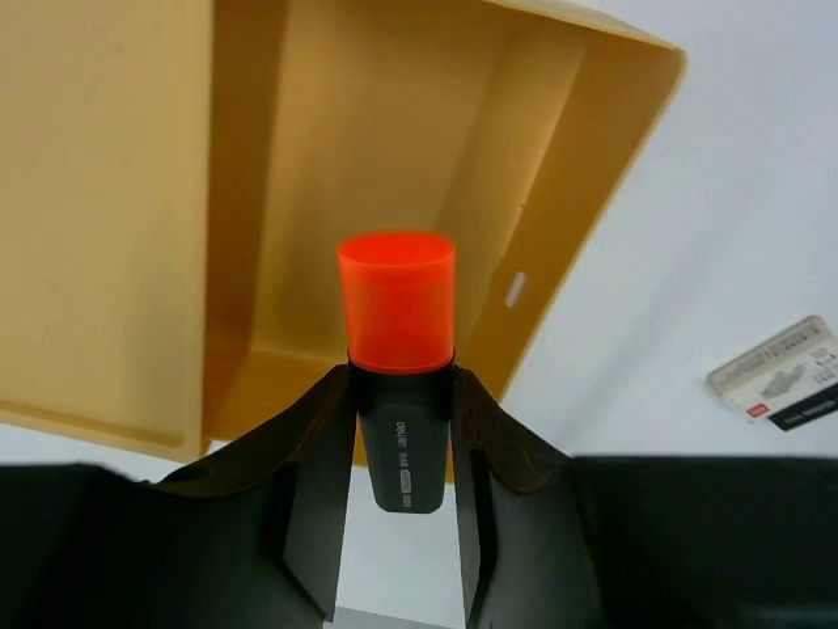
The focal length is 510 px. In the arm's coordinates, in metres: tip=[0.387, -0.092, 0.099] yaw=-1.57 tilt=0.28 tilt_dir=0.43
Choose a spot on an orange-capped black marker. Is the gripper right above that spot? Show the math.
Orange-capped black marker: pixel (398, 345)
Where the gripper would land: (400, 379)
Error right in the image ≈ 0.002 m
Error up in the image ≈ 0.024 m
Image right, in the arm's axes = (cos(yaw), sin(yaw)) = (cos(-1.57), sin(-1.57)) = (0.001, -1.000)
Image up, in the arm's axes = (-sin(yaw), cos(yaw)) = (1.000, 0.001)
Move = error right · image right + error up · image up = 0.002 · (0.001, -1.000) + 0.024 · (1.000, 0.001) = (0.024, -0.002) m
Goal = tip + move = (0.387, -0.092) + (0.024, -0.002) = (0.411, -0.094) m
Distance to move = √(0.024² + (-0.002)²) = 0.024 m
Lined up (within 0.02 m)? 0.024 ≥ 0.02, so no
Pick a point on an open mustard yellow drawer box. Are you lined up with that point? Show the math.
Open mustard yellow drawer box: pixel (327, 197)
Where the gripper would land: (400, 379)
Error right in the image ≈ -0.042 m
Error up in the image ≈ 0.019 m
Image right, in the arm's axes = (cos(yaw), sin(yaw)) = (cos(-1.57), sin(-1.57)) = (0.001, -1.000)
Image up, in the arm's axes = (-sin(yaw), cos(yaw)) = (1.000, 0.001)
Move = error right · image right + error up · image up = -0.042 · (0.001, -1.000) + 0.019 · (1.000, 0.001) = (0.019, 0.042) m
Goal = tip + move = (0.387, -0.092) + (0.019, 0.042) = (0.406, -0.050) m
Distance to move = √(0.019² + 0.042²) = 0.046 m
Lined up (within 0.02 m)? 0.046 ≥ 0.02, so no
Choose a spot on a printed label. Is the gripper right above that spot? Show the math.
Printed label: pixel (779, 371)
Where the gripper would land: (400, 379)
Error right in the image ≈ 0.164 m
Error up in the image ≈ -0.057 m
Image right, in the arm's axes = (cos(yaw), sin(yaw)) = (cos(-1.57), sin(-1.57)) = (0.001, -1.000)
Image up, in the arm's axes = (-sin(yaw), cos(yaw)) = (1.000, 0.001)
Move = error right · image right + error up · image up = 0.164 · (0.001, -1.000) + (-0.057) · (1.000, 0.001) = (-0.057, -0.164) m
Goal = tip + move = (0.387, -0.092) + (-0.057, -0.164) = (0.330, -0.256) m
Distance to move = √((-0.057)² + (-0.164)²) = 0.174 m
Lined up (within 0.02 m)? 0.174 ≥ 0.02, so no
